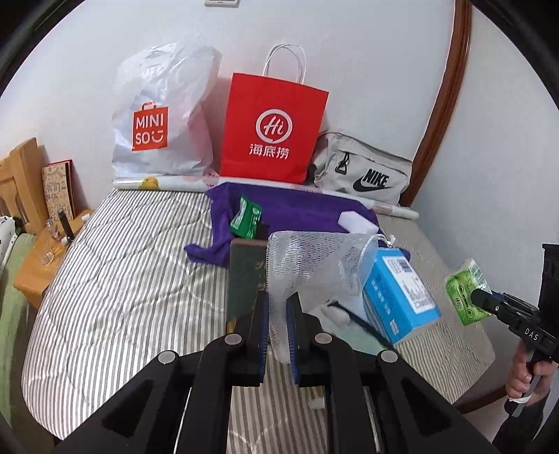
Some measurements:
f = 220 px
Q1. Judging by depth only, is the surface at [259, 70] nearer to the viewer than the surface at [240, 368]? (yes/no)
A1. No

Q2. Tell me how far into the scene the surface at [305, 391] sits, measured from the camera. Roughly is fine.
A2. 20 cm

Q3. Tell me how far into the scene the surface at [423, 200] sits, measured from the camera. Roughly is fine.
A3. 70 cm

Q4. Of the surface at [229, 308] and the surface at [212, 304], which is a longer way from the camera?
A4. The surface at [212, 304]

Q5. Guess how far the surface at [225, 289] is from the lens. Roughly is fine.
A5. 29 cm

